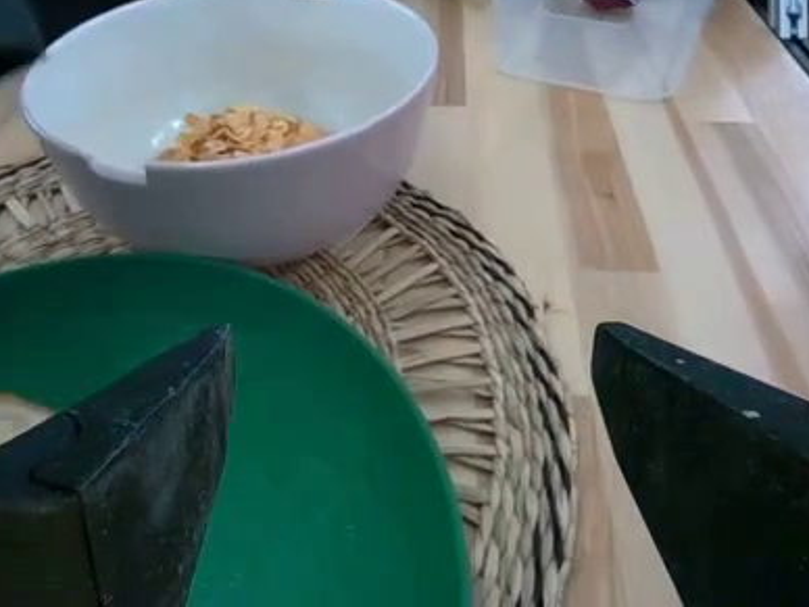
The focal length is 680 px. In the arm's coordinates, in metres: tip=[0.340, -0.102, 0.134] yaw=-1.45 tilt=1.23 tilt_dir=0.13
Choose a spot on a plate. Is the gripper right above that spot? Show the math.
Plate: pixel (284, 441)
Going straight down, the gripper lands: below the picture
Offset right in the picture ≈ -0.038 m
Offset up in the picture ≈ 0.069 m
Picture right, in the arm's axes = (cos(yaw), sin(yaw)) = (cos(-1.45), sin(-1.45)) = (0.121, -0.993)
Picture up, in the arm's axes = (-sin(yaw), cos(yaw)) = (0.993, 0.121)
Move = offset right · picture right + offset up · picture up = -0.038 · (0.121, -0.993) + 0.069 · (0.993, 0.121) = (0.064, 0.046) m
New position = tip + move = (0.340, -0.102) + (0.064, 0.046) = (0.404, -0.056) m
Distance to move = √(0.064² + 0.046²) = 0.079 m
Lined up (within 0.02 m)? 0.079 ≥ 0.02, so no
